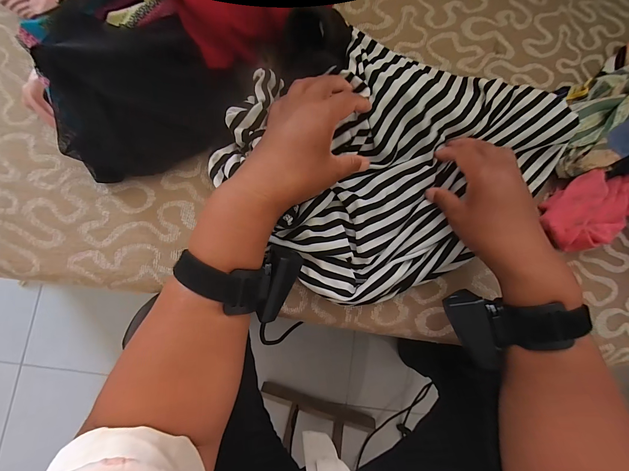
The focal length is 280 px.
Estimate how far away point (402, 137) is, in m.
0.290
